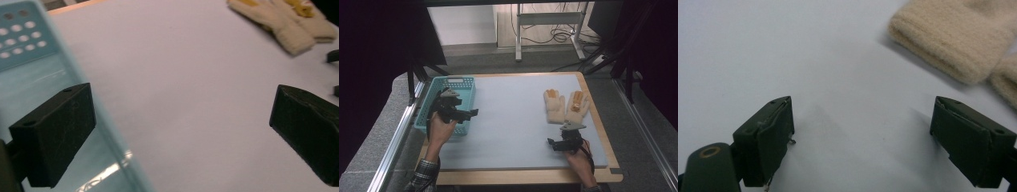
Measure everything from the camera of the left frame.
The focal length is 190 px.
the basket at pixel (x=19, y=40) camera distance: 24 centimetres
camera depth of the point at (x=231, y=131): 26 centimetres
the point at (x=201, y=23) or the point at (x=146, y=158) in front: the point at (x=146, y=158)
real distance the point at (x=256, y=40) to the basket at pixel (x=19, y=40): 39 centimetres
